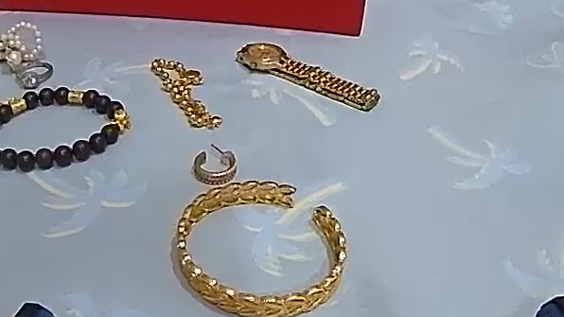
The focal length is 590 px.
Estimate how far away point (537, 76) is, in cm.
32.4
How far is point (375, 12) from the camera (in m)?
0.37
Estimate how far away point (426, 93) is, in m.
0.30
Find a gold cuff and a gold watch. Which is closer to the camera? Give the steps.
Gold cuff: at (262, 259), depth ≈ 20.2 cm
Gold watch: at (309, 77), depth ≈ 29.9 cm
Comparison: 20.2 < 29.9
Closer to the camera: gold cuff
